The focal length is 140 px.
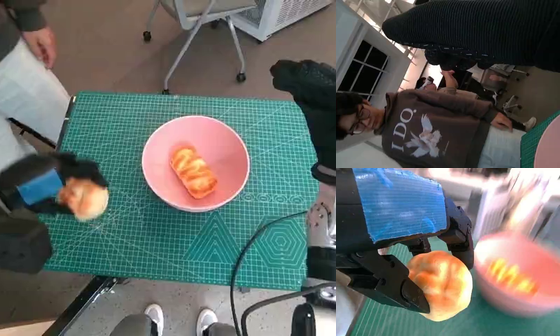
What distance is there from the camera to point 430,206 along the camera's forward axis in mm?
73

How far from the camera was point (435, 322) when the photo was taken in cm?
24.8

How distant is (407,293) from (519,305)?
20.0 centimetres

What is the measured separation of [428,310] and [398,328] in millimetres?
168

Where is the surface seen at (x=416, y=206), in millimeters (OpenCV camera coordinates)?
(-15, -22, 66)

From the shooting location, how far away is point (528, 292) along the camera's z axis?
25.1 centimetres

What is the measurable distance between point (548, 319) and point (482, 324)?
0.445 ft

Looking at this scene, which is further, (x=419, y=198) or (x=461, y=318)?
(x=461, y=318)

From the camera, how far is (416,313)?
0.844ft

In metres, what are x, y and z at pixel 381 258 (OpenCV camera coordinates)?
(-0.035, 0.003, 0.073)

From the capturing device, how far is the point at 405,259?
0.379m

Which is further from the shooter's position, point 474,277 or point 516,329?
point 474,277

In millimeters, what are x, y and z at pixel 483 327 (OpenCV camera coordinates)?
(66, 136, 247)

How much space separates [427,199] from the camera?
7.1 centimetres

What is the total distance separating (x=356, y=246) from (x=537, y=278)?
0.353m

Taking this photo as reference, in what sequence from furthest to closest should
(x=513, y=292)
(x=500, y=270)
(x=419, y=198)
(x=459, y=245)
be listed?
(x=500, y=270), (x=513, y=292), (x=459, y=245), (x=419, y=198)

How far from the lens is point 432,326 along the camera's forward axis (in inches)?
9.51

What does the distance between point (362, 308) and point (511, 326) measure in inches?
11.10

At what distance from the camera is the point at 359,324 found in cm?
23.3

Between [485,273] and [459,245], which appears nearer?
[459,245]

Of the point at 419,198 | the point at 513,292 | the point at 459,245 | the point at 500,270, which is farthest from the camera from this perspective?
the point at 500,270

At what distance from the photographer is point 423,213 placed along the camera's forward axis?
7.0cm
